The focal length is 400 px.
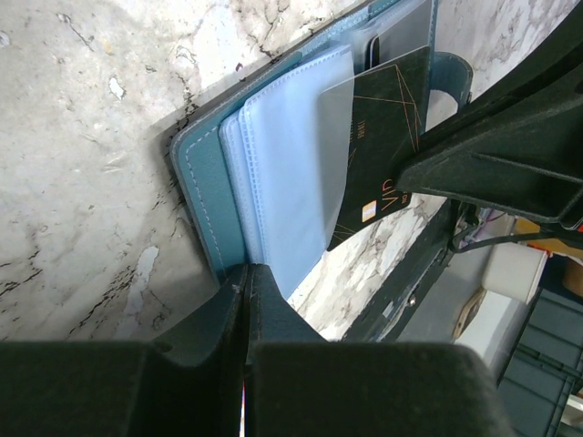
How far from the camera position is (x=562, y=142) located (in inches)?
6.98

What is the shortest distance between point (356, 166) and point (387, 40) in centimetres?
5.0

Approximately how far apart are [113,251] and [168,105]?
1.65 inches

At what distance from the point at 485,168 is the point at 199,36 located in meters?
0.145

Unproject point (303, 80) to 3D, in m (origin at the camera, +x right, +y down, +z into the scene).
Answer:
(0.004, -0.043, 0.123)

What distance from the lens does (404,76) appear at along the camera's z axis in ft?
0.526

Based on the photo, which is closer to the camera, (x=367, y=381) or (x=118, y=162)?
(x=367, y=381)

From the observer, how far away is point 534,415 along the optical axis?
2.067m

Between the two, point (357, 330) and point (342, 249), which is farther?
point (357, 330)

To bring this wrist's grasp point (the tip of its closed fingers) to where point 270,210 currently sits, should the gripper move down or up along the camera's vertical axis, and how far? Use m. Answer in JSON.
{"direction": "up", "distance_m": 0.023}

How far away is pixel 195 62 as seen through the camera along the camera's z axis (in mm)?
103

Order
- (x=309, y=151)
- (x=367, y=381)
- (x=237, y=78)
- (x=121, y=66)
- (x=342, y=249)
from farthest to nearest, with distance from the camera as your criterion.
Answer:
1. (x=342, y=249)
2. (x=309, y=151)
3. (x=237, y=78)
4. (x=121, y=66)
5. (x=367, y=381)

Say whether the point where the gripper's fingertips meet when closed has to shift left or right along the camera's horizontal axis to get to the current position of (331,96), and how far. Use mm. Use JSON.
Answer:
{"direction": "right", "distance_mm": 29}

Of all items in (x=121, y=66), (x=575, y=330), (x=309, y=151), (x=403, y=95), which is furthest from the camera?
(x=575, y=330)

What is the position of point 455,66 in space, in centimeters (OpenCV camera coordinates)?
(8.3, -7.8, 20.6)

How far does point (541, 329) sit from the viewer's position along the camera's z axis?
2.388 metres

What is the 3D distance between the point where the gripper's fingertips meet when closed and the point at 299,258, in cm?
2.8

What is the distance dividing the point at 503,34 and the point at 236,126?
0.309 meters

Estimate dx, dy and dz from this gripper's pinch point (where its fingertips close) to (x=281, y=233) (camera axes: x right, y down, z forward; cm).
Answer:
(1.2, -1.5, 0.0)

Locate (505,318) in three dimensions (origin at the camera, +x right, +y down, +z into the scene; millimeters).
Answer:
(1316, 617, 2492)

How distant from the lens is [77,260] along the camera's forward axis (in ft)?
0.315

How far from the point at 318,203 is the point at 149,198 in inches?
2.94

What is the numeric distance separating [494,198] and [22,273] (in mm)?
195

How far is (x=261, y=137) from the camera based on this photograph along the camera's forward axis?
0.118 metres

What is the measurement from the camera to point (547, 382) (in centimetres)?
217.0

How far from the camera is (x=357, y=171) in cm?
17.4

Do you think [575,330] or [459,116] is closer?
[459,116]
